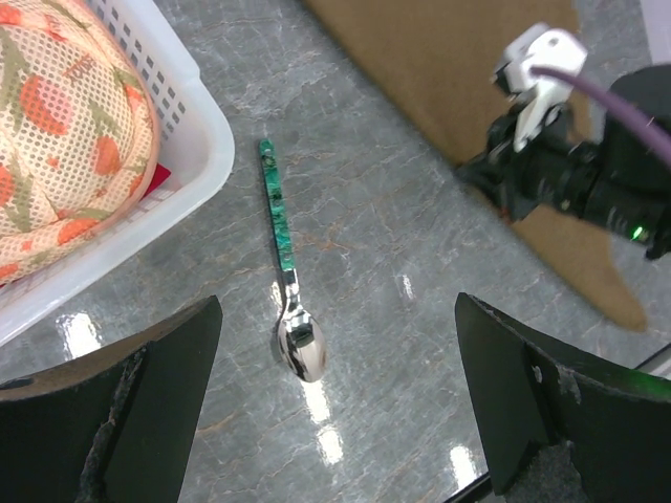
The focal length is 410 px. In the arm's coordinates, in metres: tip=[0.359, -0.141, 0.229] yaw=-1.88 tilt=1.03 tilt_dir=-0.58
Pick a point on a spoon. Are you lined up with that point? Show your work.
Spoon: pixel (301, 343)
Where the gripper would land if it went straight down: (234, 297)
Gap right in the image ≈ 0.050 m
Gap up in the image ≈ -0.038 m
Image right, in the arm's axes = (cos(yaw), sin(yaw)) = (cos(-1.88), sin(-1.88)) = (-0.304, -0.953)
Image up, in the arm's axes = (-sin(yaw), cos(yaw)) = (0.953, -0.304)
Move = gap right × image right + gap up × image up = 0.050 × (-0.304, -0.953) + (-0.038) × (0.953, -0.304) = (-0.051, -0.036) m
New position = tip + move = (0.359, -0.141) + (-0.051, -0.036) = (0.308, -0.177) m
Length of the move = √((-0.051)² + (-0.036)²) = 0.062 m
Lined up (within 0.02 m)? 0.062 ≥ 0.02, so no
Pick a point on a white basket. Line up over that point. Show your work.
White basket: pixel (196, 141)
Where the gripper would land if it went straight down: (234, 297)
Gap right in the image ≈ -0.042 m
Gap up in the image ≈ 0.098 m
Image right, in the arm's axes = (cos(yaw), sin(yaw)) = (cos(-1.88), sin(-1.88)) = (-0.304, -0.953)
Image up, in the arm's axes = (-sin(yaw), cos(yaw)) = (0.953, -0.304)
Move = gap right × image right + gap up × image up = -0.042 × (-0.304, -0.953) + 0.098 × (0.953, -0.304) = (0.106, 0.010) m
New position = tip + move = (0.359, -0.141) + (0.106, 0.010) = (0.465, -0.131) m
Length of the move = √(0.106² + 0.010²) = 0.106 m
Lined up to begin with (within 0.02 m)? 0.106 ≥ 0.02, so no
